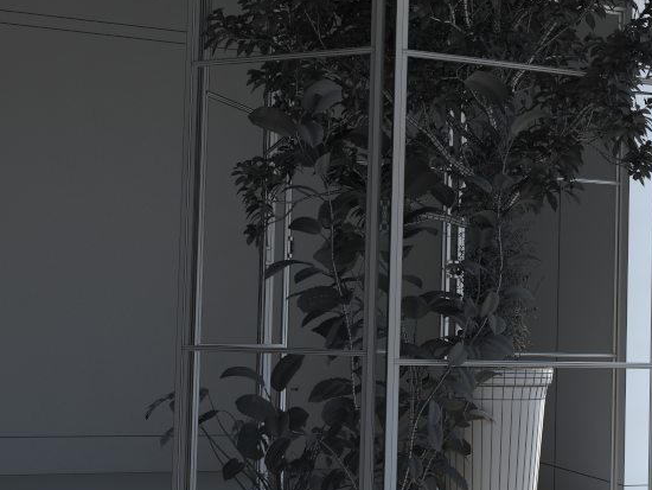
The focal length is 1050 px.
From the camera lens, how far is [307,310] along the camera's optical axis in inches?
192

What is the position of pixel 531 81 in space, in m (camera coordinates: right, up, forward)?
(1.06, 0.84, 5.37)

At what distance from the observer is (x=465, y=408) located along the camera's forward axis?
4307 millimetres

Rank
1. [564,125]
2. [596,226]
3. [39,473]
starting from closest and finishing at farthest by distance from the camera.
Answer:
[564,125]
[596,226]
[39,473]

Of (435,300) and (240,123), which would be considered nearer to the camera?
(435,300)

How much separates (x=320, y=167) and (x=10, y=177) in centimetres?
594

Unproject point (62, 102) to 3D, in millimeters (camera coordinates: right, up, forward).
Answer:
(-2223, 1200, 9296)

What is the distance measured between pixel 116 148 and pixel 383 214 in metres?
5.99

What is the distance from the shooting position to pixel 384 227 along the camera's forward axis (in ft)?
12.4

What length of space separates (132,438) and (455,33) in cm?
596

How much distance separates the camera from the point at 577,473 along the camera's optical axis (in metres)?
7.07

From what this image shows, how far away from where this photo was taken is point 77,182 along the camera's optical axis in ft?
30.4

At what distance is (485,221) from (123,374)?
608 centimetres

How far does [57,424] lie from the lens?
9.08 m

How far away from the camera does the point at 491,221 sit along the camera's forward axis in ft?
12.2

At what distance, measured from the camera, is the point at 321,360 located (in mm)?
9653

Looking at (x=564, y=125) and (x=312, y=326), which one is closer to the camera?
(x=564, y=125)

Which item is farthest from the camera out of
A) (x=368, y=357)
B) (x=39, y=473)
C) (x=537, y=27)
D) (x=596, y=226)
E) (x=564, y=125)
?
(x=39, y=473)

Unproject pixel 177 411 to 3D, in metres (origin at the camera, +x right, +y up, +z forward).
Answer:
(-0.56, -0.64, 4.07)

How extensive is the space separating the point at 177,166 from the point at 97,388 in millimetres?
2039

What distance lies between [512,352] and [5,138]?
6.46 meters

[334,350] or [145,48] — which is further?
[145,48]

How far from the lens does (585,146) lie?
23.8 feet
